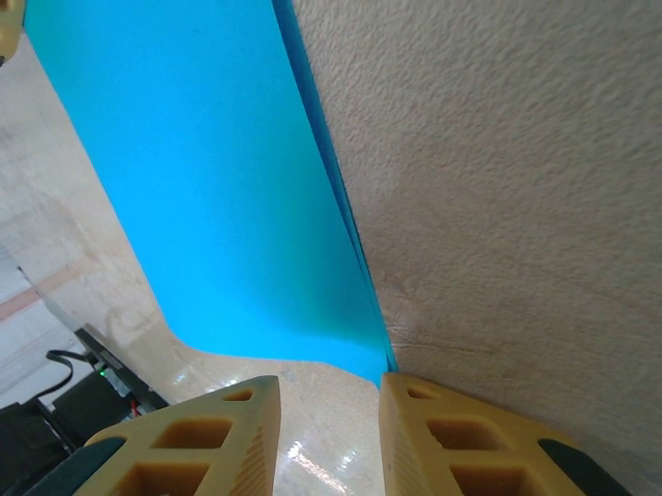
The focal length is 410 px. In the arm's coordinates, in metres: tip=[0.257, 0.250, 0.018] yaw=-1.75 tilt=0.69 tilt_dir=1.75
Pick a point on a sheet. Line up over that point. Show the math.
Sheet: pixel (207, 176)
Going straight down, the gripper lands at: (356, 363)
Gap right in the picture: about -0.043 m
Gap up in the picture: about 0.038 m
Picture right, in the arm's axes = (cos(yaw), sin(yaw)) = (cos(-1.75), sin(-1.75)) = (-0.178, -0.984)
Picture up, in the arm's axes = (-sin(yaw), cos(yaw)) = (0.984, -0.178)
Move = gap right * picture right + gap up * picture up = -0.043 * (-0.178, -0.984) + 0.038 * (0.984, -0.178) = (0.045, 0.036) m
Target = tip + move = (0.257, 0.250) + (0.045, 0.036) = (0.302, 0.286) m
Length of the move = sqrt(0.045^2 + 0.036^2) = 0.058 m
Lined up to begin with (within 0.02 m)? 0.058 >= 0.02, so no
